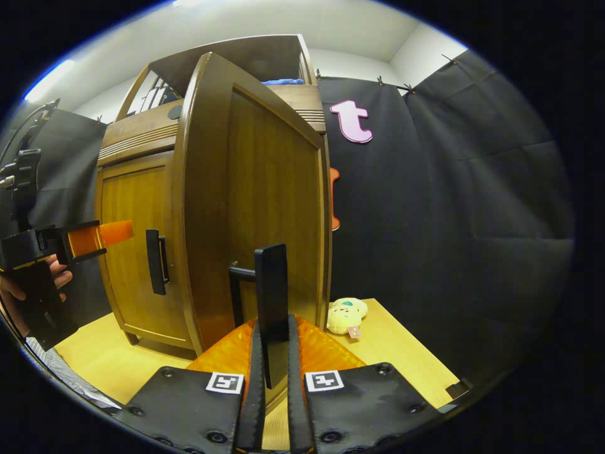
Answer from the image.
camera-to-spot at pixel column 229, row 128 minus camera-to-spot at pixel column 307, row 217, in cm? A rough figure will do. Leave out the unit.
-16
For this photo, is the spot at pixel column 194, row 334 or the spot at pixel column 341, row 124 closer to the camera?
spot at pixel column 194, row 334
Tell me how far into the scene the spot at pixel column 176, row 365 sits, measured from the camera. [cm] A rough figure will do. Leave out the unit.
35
